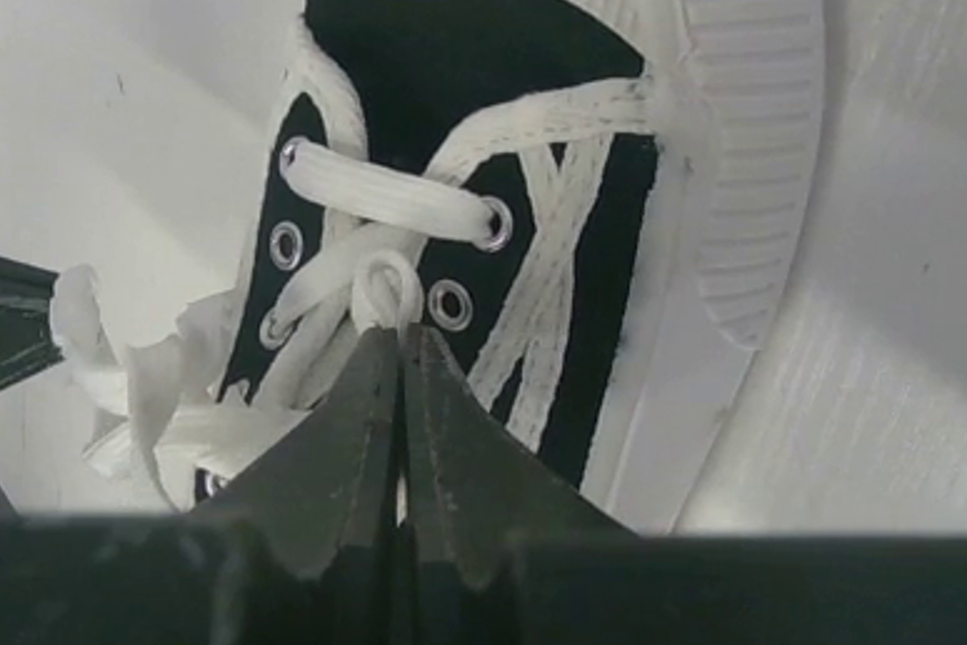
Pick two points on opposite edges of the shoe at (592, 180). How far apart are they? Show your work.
True size ~ 9.5 cm
Opposite edges: (295, 32), (785, 277)
Size in pixels = sqrt((785 - 295)**2 + (277 - 32)**2) = 548 px
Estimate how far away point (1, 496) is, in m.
0.54
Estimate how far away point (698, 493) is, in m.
0.18
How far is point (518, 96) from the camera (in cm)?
14.8
